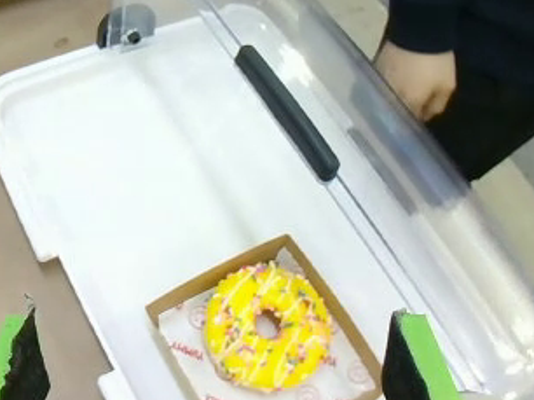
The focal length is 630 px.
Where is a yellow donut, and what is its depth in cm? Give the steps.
Location: (257, 362)
Endpoints: (267, 264), (267, 390)
Size in the image = 390 − 264 = 126 px
Physical size ≈ 9.3 cm
Depth = focal length × physical size ÷ size in the image = 630 × 9.3 ÷ 126 = 46.5 cm
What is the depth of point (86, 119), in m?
0.549
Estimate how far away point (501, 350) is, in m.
0.325
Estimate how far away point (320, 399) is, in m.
0.436
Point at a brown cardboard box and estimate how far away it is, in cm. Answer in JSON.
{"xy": [267, 252], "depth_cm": 47.7}
